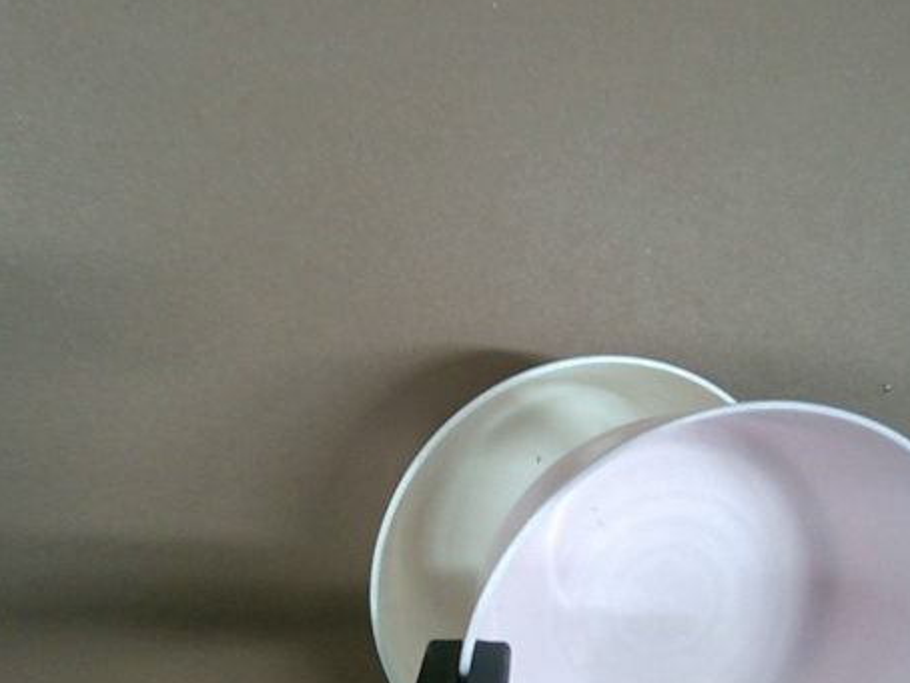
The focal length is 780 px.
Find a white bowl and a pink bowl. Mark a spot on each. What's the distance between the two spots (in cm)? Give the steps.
White bowl: pixel (480, 517), depth ≈ 22.9 cm
Pink bowl: pixel (760, 617), depth ≈ 20.1 cm
Difference in the image plane ≈ 7.7 cm
Depth difference = 22.9 − 20.1 = 2.8 cm
Total distance = √(difference in the image plane² + depth difference²) = √(7.7² + 2.8²) = 8.2 cm
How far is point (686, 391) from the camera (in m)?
0.230
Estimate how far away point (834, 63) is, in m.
0.237
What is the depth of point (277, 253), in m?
0.208
